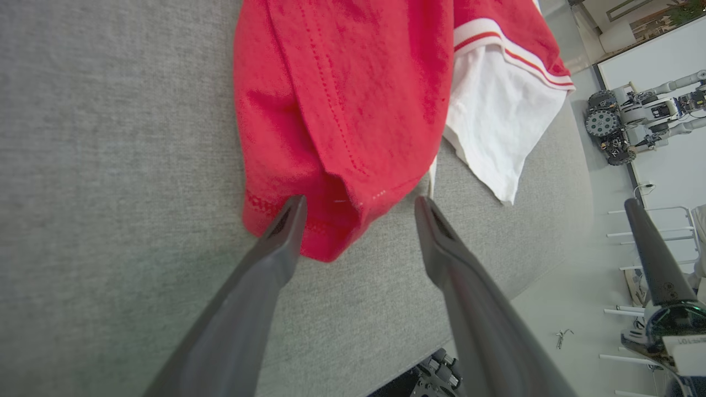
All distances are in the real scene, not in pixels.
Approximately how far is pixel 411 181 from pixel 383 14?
0.076 m

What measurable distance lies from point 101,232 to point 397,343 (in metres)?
0.144

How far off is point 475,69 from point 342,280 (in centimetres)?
15.1

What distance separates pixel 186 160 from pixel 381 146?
0.077 meters

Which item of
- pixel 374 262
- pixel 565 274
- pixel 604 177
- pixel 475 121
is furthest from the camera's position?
pixel 604 177

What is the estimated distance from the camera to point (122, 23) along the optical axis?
0.297 feet

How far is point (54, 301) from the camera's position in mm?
73

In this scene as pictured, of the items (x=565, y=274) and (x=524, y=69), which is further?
(x=565, y=274)

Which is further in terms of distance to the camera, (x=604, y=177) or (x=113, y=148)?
(x=604, y=177)

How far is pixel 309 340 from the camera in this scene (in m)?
0.118

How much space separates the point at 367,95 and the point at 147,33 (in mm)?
86

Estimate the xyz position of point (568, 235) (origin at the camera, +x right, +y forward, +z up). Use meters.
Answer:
(0.294, 0.358, -0.063)

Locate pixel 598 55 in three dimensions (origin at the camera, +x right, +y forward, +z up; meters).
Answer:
(3.056, 3.195, 1.660)

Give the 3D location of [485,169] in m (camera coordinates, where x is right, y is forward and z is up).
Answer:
(0.106, 0.213, 0.016)

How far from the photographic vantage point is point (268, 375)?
0.107 metres

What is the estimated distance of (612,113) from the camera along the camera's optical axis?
6.681 ft

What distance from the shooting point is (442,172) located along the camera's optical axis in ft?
0.606

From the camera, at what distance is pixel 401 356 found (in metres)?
0.151

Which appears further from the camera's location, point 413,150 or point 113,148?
point 413,150

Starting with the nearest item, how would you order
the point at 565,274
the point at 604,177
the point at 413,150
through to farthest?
1. the point at 413,150
2. the point at 565,274
3. the point at 604,177

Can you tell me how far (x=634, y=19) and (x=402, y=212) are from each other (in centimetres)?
489.8

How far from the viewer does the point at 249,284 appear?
7.0 cm

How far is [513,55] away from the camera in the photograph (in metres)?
0.193
